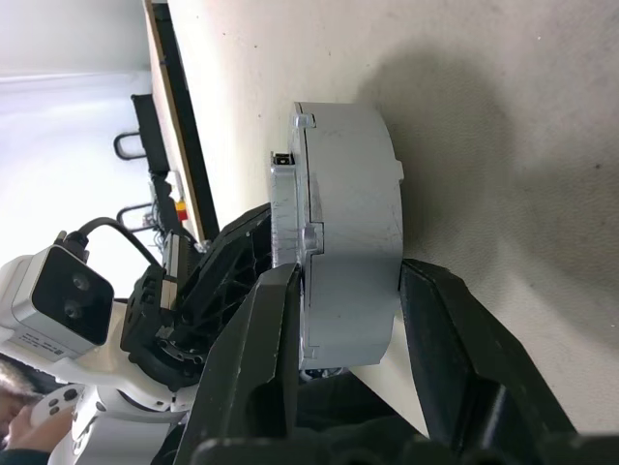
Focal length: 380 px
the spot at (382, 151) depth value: 3.9 inches
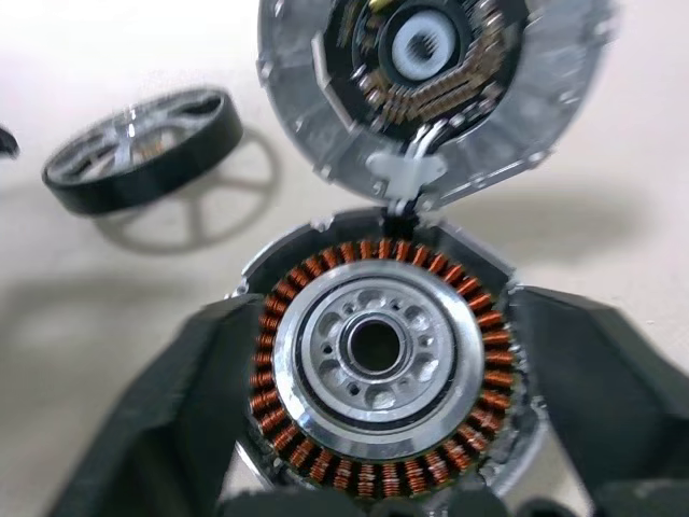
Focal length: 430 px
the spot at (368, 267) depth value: 5.2 inches
